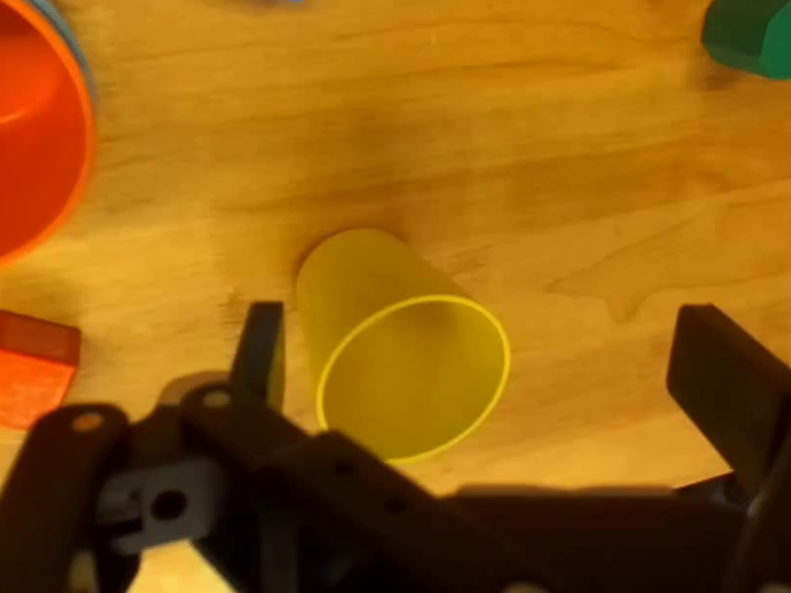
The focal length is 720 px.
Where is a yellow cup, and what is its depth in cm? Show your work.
Position in the image: (403, 343)
Edge pixels: (296, 284), (479, 423)
Apparent span = sqrt((479 - 296)^2 + (423 - 284)^2) = 230 px
True span: about 9.6 cm
Depth = focal length * true span / apparent span = 720 * 9.6 / 230 = 30.1 cm
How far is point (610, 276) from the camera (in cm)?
38.9
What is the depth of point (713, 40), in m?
0.33
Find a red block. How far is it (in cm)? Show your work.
Position in the image: (27, 360)
Edge pixels: (5, 426), (39, 319)
Apparent span = sqrt((39 - 5)^2 + (426 - 319)^2) = 112 px
True span: about 4.5 cm
Depth = focal length * true span / apparent span = 720 * 4.5 / 112 = 28.9 cm
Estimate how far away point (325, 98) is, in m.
0.30
